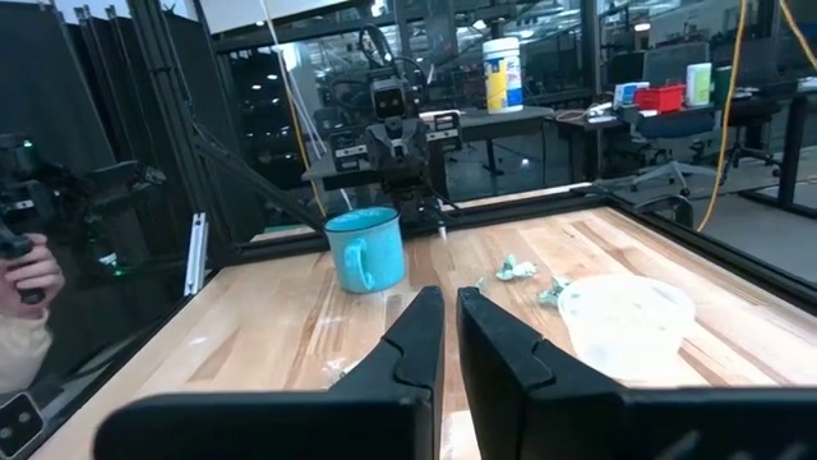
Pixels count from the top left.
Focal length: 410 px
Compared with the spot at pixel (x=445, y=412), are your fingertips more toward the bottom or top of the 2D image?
The fingertips are nearer the top of the 2D image than the spot at pixel (x=445, y=412).
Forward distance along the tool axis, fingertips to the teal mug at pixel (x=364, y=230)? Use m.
About 0.40m, forward only.
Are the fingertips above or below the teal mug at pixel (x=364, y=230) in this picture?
The fingertips appear below the teal mug at pixel (x=364, y=230) in the picture.
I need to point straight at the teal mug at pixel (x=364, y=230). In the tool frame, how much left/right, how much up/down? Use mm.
Go 78mm left and 130mm down.
